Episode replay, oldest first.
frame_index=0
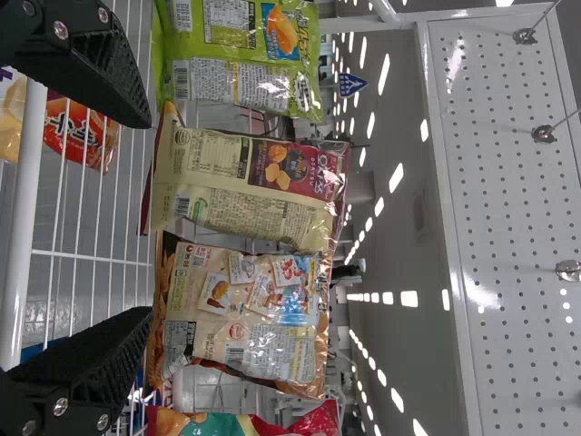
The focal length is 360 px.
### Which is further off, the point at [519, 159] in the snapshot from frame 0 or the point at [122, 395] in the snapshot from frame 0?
The point at [519, 159] in the snapshot from frame 0.

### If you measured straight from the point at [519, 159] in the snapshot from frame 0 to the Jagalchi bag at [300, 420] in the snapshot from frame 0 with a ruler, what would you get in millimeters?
Around 427 mm.

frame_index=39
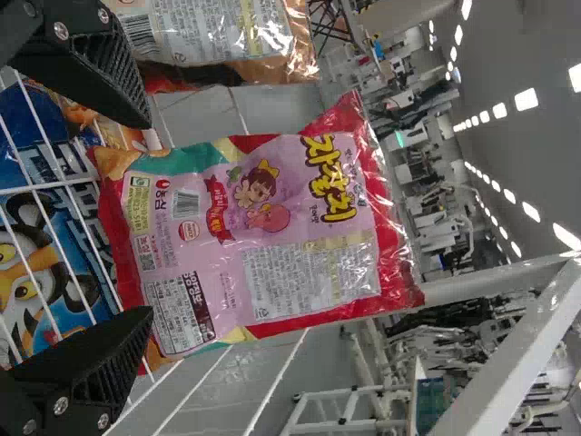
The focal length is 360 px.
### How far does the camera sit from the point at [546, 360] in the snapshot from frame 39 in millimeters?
Around 185 mm.

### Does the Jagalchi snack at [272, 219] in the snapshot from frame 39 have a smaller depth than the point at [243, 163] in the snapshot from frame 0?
Yes.

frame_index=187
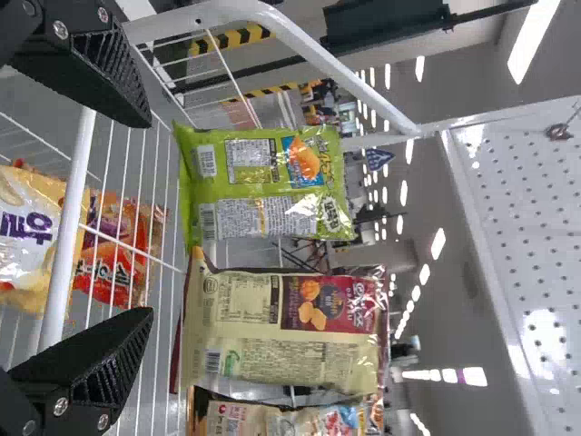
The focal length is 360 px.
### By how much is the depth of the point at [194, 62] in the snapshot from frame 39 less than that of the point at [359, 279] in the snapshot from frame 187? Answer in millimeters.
183 mm.

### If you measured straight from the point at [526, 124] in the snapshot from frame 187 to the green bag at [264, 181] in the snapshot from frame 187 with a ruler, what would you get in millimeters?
Around 361 mm.

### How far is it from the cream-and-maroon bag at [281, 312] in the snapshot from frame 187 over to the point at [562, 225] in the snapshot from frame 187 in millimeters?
Around 349 mm.

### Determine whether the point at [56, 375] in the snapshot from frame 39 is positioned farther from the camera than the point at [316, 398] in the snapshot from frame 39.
No.

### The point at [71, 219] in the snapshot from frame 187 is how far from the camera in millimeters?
Around 258 mm.

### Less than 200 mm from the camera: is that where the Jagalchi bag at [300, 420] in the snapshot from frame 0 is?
No.

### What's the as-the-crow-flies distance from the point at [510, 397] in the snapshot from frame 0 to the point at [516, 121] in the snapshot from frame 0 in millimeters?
Around 346 mm.

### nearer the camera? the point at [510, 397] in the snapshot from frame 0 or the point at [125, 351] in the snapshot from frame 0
The point at [125, 351] in the snapshot from frame 0.

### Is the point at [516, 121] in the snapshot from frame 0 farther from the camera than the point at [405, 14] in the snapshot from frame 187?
No.

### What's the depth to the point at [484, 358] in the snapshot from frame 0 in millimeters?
Around 424 mm.

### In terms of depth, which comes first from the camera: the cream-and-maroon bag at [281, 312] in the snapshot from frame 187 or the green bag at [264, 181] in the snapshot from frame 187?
The cream-and-maroon bag.

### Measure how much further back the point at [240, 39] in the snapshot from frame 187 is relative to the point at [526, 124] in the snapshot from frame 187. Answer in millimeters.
Around 2479 mm.

